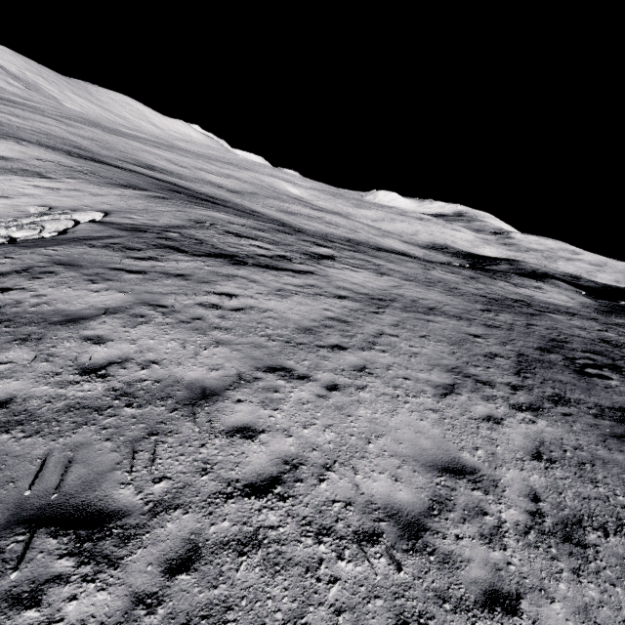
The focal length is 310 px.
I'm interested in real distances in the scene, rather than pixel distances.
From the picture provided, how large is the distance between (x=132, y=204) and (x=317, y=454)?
21536 millimetres

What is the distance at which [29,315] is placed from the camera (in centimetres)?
752

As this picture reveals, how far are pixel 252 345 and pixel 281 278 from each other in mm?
5755

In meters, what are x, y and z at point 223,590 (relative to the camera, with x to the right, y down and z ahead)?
(-0.97, 3.03, 3.41)

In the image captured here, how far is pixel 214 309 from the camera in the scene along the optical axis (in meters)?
9.19

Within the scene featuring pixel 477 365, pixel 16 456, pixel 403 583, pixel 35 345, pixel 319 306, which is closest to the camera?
pixel 403 583

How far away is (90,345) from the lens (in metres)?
6.66

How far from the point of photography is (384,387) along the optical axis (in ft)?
24.7

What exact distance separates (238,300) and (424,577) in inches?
321

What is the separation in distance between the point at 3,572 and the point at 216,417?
2.85 metres

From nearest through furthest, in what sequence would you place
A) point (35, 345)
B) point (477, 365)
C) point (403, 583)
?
1. point (403, 583)
2. point (35, 345)
3. point (477, 365)

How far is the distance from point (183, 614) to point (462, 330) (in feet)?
41.2

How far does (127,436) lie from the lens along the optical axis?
4848 mm

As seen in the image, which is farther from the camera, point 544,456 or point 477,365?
point 477,365

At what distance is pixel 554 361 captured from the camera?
468 inches

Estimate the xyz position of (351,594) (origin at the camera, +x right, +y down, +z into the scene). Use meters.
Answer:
(0.45, 3.29, 3.65)

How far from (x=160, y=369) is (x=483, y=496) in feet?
21.1

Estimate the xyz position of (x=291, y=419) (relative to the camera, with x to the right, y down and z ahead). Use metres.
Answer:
(-0.39, 2.01, 5.87)

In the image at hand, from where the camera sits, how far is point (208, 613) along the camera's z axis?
3.21 metres

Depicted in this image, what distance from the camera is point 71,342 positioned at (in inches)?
261

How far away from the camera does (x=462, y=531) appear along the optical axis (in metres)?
4.67

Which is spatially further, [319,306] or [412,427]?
[319,306]

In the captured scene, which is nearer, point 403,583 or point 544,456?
point 403,583
